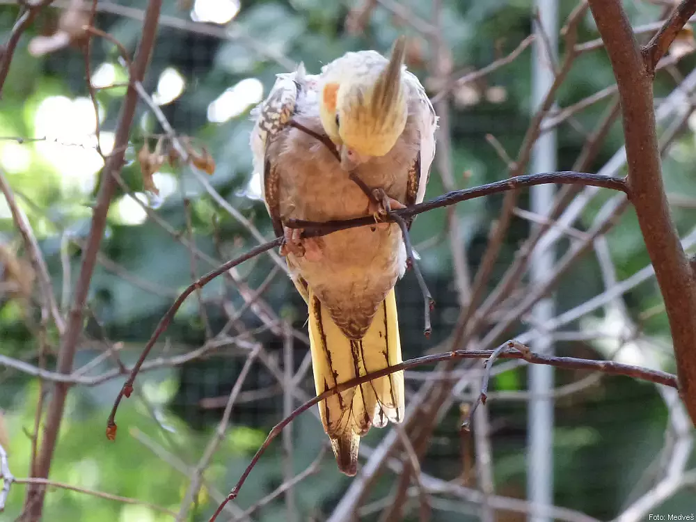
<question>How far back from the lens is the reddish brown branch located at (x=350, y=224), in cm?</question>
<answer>About 64.7 cm</answer>
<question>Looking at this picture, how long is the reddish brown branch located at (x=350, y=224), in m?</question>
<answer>About 0.332 m</answer>
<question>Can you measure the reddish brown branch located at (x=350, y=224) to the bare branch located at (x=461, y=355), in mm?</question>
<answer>About 108 mm</answer>
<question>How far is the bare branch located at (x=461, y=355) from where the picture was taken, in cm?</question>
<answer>About 62.7 cm</answer>
